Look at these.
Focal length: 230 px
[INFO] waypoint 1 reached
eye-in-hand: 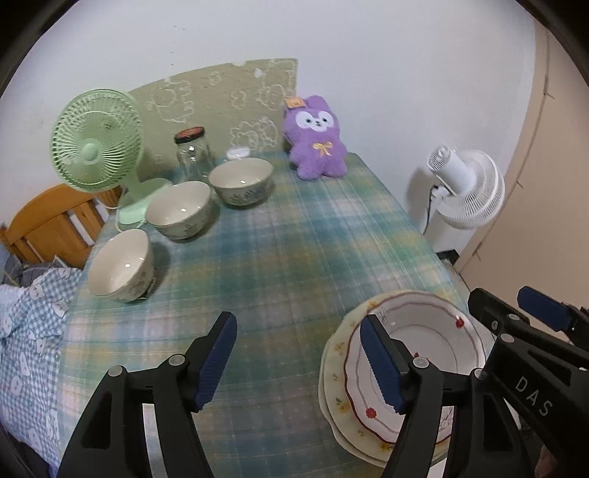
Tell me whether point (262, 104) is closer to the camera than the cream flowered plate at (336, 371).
no

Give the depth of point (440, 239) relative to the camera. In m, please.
1.101 meters from the camera.

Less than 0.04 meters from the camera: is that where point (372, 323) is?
no

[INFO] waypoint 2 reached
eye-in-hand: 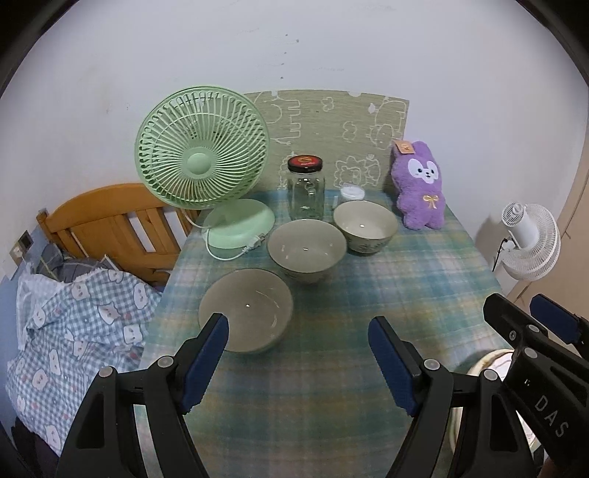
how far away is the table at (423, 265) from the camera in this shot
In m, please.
Depth: 0.407 meters.

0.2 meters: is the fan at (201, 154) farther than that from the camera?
yes

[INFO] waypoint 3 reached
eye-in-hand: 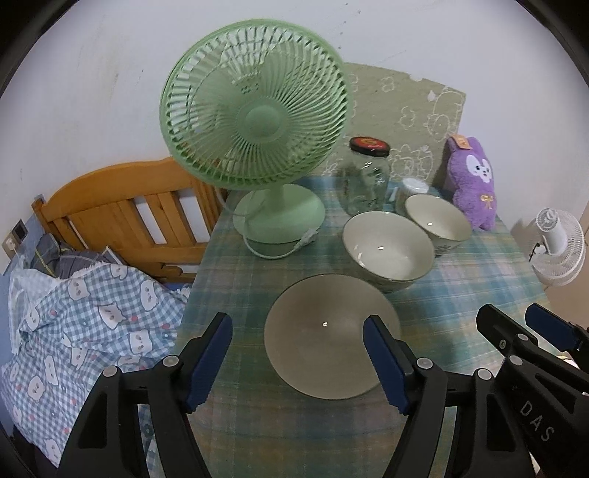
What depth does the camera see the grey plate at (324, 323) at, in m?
0.234 meters or so.

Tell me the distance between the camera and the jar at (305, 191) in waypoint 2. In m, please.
It's about 0.436 meters away.

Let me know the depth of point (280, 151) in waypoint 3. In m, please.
I'd say 0.228 meters.

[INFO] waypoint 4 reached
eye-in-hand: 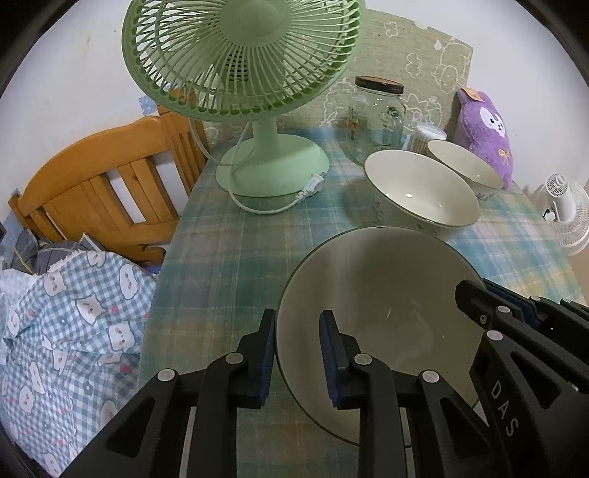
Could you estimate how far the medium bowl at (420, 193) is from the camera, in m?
Approximately 0.227 meters.

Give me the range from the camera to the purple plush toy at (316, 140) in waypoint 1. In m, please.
That's 0.457 meters.

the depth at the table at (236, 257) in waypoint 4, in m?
Around 0.222 meters.

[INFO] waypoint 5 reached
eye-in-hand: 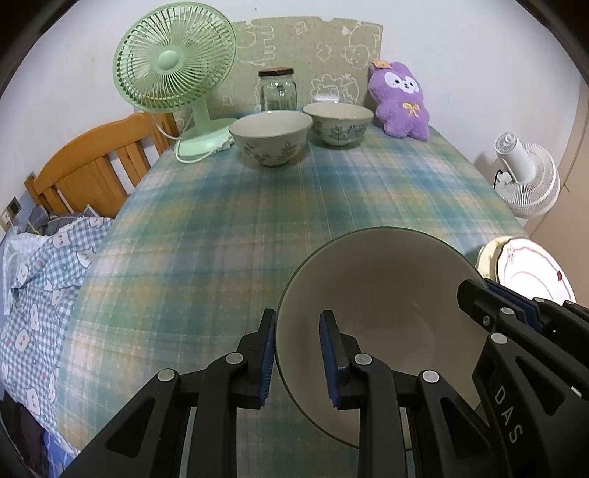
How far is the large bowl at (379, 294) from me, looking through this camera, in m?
I'd estimate 0.145 meters.

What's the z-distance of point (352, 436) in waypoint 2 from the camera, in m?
The camera is 0.211 meters from point (352, 436) in waypoint 2.

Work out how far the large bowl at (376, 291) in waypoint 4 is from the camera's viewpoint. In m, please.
Roughly 0.146 meters from the viewpoint.

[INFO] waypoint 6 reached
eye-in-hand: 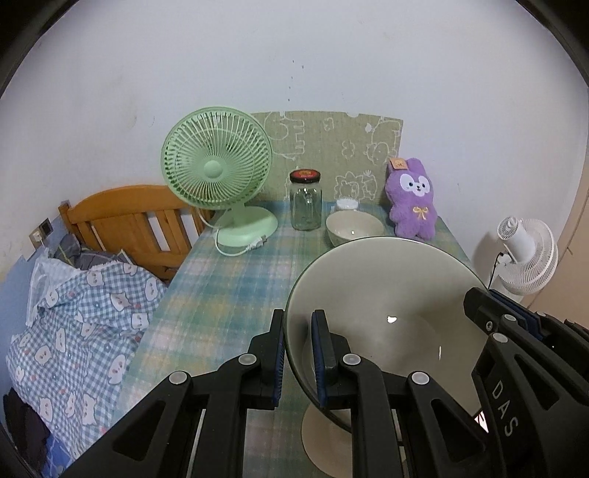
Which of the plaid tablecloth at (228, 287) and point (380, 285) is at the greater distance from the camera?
My answer is the plaid tablecloth at (228, 287).

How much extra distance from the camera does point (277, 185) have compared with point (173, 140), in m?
My estimate is 0.319 meters.

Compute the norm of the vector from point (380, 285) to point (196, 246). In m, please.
The distance is about 0.502 meters.

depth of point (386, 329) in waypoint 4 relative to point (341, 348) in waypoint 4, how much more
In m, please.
0.060 meters, approximately.

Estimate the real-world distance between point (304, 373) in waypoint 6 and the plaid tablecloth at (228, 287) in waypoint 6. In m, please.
Around 0.365 meters, point to point.

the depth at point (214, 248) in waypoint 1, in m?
Estimated at 0.365 meters.

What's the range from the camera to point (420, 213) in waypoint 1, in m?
Point (420, 213) in waypoint 1 sits about 0.898 meters away.

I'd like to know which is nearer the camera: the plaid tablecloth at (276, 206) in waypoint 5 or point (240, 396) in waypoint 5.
Going with point (240, 396) in waypoint 5.

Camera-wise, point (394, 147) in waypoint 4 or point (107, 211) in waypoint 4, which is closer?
Point (394, 147) in waypoint 4 is nearer.

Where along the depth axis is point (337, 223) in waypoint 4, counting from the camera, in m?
That's 0.248 meters.

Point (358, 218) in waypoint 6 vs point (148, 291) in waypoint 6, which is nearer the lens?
It looks like point (358, 218) in waypoint 6 is nearer.

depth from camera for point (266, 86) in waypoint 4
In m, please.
Somewhere near 0.151 meters.

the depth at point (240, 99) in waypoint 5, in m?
About 0.474 meters from the camera.

